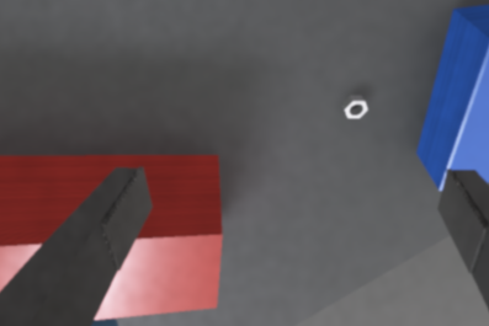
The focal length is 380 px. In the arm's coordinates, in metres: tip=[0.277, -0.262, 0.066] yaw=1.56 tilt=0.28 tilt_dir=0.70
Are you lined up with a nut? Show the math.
Nut: pixel (357, 110)
Where the gripper would land: (270, 88)
Offset right in the image ≈ 0.040 m
Offset up in the image ≈ -0.016 m
Image right, in the arm's axes = (cos(yaw), sin(yaw)) = (cos(1.56), sin(1.56)) = (0.011, 1.000)
Image up, in the arm's axes = (-sin(yaw), cos(yaw)) = (-1.000, 0.011)
Move = offset right × image right + offset up × image up = 0.040 × (0.011, 1.000) + (-0.016) × (-1.000, 0.011) = (0.016, 0.040) m
New position = tip + move = (0.277, -0.262) + (0.016, 0.040) = (0.293, -0.222) m
Distance to move = √(0.016² + 0.040²) = 0.043 m
Lined up (within 0.02 m)? 0.043 ≥ 0.02, so no
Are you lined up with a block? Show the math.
Block: pixel (160, 251)
Where the gripper would land: (270, 88)
Offset right in the image ≈ -0.052 m
Offset up in the image ≈ -0.041 m
Image right, in the arm's axes = (cos(yaw), sin(yaw)) = (cos(1.56), sin(1.56)) = (0.011, 1.000)
Image up, in the arm's axes = (-sin(yaw), cos(yaw)) = (-1.000, 0.011)
Move = offset right × image right + offset up × image up = -0.052 × (0.011, 1.000) + (-0.041) × (-1.000, 0.011) = (0.040, -0.052) m
New position = tip + move = (0.277, -0.262) + (0.040, -0.052) = (0.317, -0.314) m
Distance to move = √(0.040² + (-0.052)²) = 0.066 m
Lined up (within 0.02 m)? 0.066 ≥ 0.02, so no
